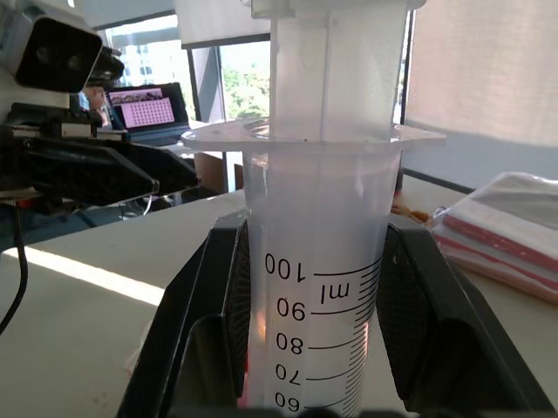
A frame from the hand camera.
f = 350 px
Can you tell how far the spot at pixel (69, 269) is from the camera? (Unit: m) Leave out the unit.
0.501
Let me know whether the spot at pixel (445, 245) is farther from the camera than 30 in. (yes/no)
No
